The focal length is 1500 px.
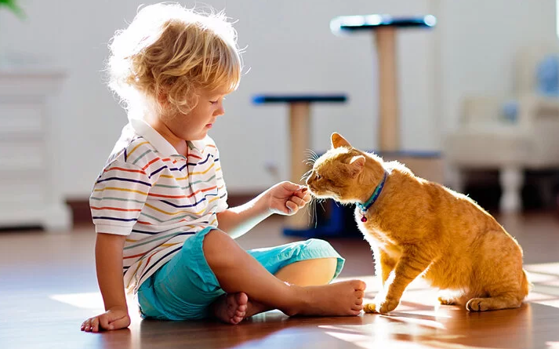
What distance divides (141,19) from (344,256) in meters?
2.37

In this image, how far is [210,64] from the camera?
10.2ft

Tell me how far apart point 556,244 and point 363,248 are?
2.47ft

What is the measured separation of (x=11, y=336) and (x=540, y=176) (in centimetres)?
709

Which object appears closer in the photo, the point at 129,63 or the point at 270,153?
the point at 129,63

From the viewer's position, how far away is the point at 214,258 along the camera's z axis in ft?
9.62

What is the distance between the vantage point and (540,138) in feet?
29.3

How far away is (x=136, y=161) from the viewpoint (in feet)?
9.98

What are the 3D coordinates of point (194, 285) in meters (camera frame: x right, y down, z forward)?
(-0.17, 0.22, 2.99)

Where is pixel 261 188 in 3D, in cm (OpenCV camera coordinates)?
(-11, 9, 934)

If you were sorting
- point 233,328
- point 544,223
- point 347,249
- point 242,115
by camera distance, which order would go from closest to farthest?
point 233,328 → point 347,249 → point 544,223 → point 242,115

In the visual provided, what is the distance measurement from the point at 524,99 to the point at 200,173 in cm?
591

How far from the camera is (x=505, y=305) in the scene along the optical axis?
3.30m

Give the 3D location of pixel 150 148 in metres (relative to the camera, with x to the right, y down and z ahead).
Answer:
(-0.27, -0.05, 3.11)

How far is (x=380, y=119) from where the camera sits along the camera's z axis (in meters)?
7.20

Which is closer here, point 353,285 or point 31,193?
point 353,285

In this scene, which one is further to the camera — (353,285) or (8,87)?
(8,87)

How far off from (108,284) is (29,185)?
5039mm

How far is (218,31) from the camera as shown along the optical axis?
3216 mm

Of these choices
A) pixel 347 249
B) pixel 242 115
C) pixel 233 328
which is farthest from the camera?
pixel 242 115

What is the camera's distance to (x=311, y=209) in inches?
285

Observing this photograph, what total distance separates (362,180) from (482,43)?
6874 mm

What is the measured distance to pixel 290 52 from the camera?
936 cm
